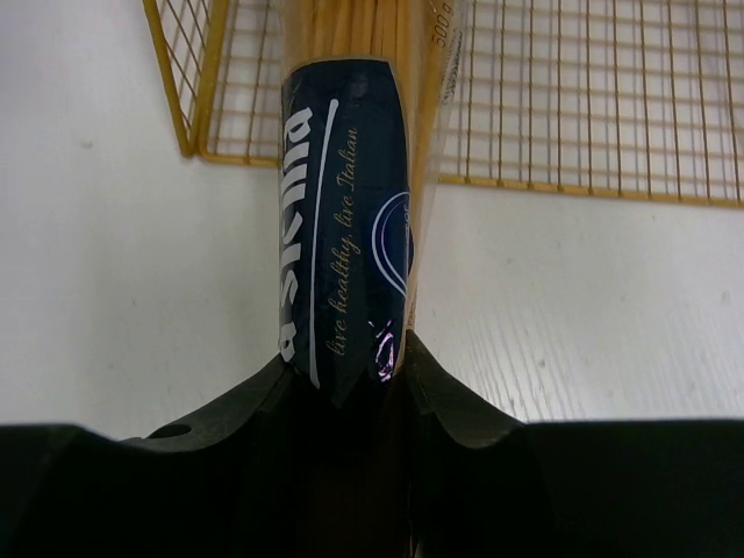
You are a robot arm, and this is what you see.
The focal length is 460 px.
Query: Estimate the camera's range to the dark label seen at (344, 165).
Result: 119 mm.
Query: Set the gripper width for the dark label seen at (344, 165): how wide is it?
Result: That'd be about 34 mm.
